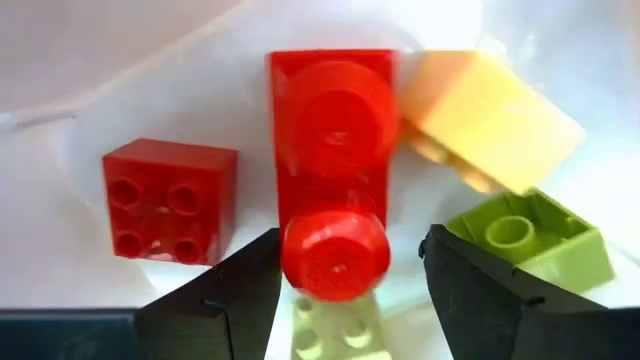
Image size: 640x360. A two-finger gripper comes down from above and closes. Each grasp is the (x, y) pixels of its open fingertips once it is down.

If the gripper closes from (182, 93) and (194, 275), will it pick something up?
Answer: Yes

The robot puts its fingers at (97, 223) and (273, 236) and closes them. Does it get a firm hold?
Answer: Yes

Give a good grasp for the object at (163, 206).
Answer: [[97, 185], [269, 205]]

